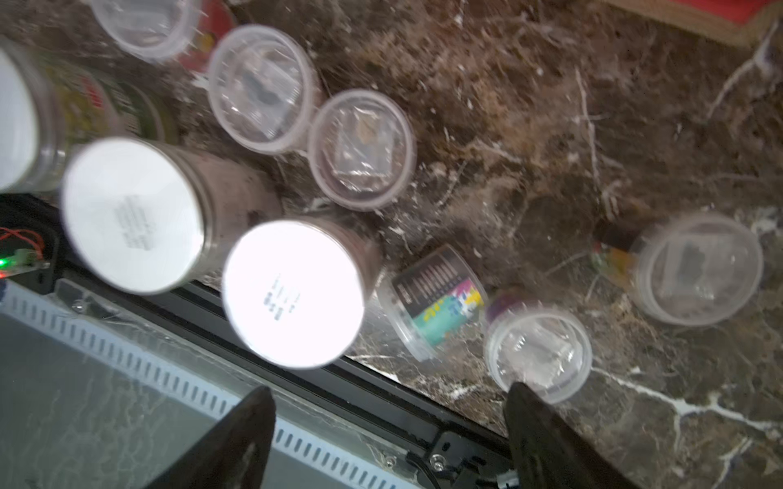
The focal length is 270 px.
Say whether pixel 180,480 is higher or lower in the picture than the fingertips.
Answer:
lower
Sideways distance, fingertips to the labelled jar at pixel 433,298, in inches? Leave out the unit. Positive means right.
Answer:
1
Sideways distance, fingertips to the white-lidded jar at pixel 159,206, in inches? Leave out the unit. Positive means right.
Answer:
-5
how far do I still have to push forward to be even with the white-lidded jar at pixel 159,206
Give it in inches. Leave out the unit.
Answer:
3
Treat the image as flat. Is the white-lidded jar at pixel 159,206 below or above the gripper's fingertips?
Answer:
above
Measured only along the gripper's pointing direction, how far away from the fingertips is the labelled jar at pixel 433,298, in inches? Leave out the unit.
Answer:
4
